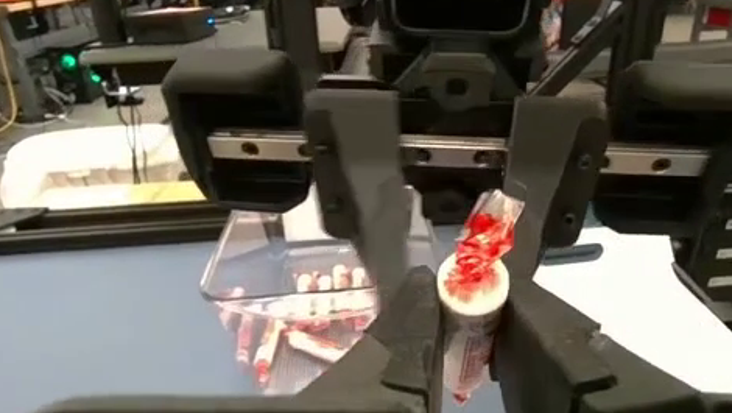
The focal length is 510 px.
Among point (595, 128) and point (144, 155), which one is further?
point (144, 155)

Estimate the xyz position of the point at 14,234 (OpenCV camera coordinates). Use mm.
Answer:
(-392, 32, 605)

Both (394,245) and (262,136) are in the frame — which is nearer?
(394,245)

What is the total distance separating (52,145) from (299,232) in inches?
55.87

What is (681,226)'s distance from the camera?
0.171 metres

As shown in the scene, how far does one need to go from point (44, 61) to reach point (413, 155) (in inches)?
197.19

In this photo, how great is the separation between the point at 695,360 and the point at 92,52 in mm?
1043

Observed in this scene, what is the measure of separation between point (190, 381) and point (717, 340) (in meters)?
0.382

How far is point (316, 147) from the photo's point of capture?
0.155 metres

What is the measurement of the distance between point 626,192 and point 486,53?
7.7 cm

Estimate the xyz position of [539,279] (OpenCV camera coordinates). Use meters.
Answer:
(0.143, 0.060, 0.402)

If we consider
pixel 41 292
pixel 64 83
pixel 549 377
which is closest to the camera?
pixel 549 377

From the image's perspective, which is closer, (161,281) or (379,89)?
(379,89)

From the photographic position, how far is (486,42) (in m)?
0.165

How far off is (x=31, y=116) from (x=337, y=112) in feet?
15.518

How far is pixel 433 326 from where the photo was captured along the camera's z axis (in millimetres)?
76

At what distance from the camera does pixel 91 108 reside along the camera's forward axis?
4.338m

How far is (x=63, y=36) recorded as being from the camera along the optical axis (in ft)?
14.329

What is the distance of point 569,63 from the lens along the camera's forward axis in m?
0.508

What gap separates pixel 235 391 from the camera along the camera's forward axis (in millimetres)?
385

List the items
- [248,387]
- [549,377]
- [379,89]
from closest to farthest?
[549,377], [379,89], [248,387]

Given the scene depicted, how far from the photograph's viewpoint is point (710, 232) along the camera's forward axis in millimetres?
582

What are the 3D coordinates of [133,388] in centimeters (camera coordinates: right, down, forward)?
(-17.4, 13.7, 39.6)
